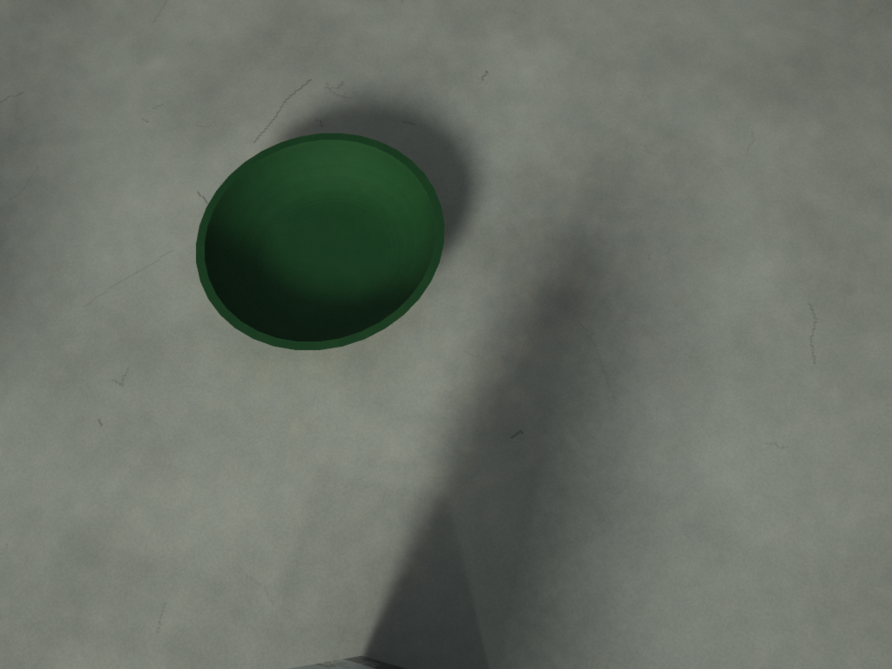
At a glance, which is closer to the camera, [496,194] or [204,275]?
[204,275]

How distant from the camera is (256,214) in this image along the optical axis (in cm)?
26.1

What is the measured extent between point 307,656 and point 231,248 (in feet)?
0.45

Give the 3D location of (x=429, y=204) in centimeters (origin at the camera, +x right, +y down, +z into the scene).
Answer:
(-0.6, -4.5, 24.7)

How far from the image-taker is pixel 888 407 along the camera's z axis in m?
0.23

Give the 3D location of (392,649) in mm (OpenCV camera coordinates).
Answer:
(-16, 93, 209)

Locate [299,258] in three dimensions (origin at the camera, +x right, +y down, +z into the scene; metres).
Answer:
(-0.053, -0.028, 0.258)

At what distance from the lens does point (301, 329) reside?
0.24 meters

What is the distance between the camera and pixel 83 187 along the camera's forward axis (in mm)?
279

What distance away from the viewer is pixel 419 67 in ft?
0.97

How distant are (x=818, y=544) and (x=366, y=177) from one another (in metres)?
0.19

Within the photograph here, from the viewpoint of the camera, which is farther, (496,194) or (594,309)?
(496,194)

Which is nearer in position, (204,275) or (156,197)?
(204,275)

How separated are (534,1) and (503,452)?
199mm

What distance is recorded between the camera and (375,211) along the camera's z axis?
263 mm

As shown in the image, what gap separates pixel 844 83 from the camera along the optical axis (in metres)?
0.28

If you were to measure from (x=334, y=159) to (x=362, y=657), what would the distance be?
16.9 centimetres

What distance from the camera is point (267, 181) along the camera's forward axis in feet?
0.86

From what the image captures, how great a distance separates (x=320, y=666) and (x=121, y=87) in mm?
255

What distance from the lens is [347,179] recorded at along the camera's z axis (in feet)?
0.87

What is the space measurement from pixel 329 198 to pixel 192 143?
0.218 feet
